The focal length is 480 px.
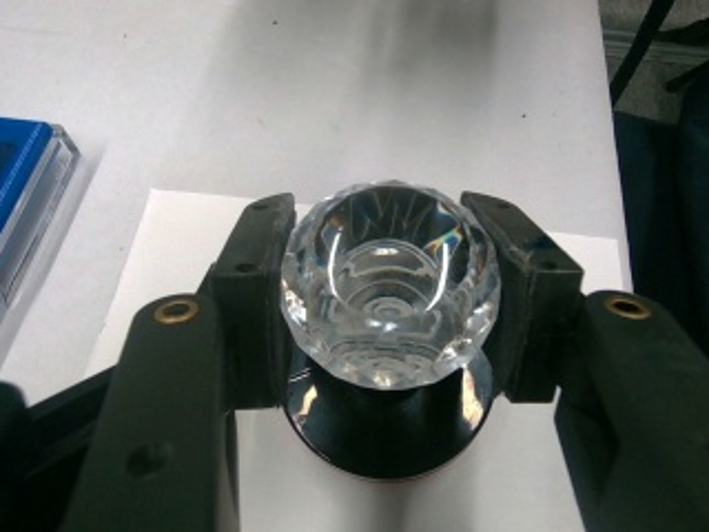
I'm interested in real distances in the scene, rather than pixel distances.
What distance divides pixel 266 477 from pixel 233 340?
0.191 ft

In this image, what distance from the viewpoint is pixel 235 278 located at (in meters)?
0.077

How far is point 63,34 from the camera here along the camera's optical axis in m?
0.187

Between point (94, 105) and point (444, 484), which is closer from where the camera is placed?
point (444, 484)

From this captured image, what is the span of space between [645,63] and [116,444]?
1392 mm

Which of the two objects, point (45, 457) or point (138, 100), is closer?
point (45, 457)

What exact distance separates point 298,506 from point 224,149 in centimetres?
11.3

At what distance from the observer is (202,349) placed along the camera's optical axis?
6.8cm

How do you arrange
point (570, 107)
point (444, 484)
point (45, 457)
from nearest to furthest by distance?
point (45, 457) < point (444, 484) < point (570, 107)

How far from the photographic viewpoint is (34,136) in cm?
14.6

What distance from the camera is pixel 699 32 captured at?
3.698ft

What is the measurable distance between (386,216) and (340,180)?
5.9cm

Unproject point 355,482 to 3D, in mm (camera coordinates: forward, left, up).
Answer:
(121, 0, -54)

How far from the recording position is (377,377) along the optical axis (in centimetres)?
8.6

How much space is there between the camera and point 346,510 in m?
0.118

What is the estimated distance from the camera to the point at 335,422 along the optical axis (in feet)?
0.337

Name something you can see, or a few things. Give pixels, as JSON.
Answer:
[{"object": "clear faceted crystal", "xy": [388, 284]}]

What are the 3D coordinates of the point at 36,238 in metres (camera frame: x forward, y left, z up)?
(0.145, 0.097, 0.008)
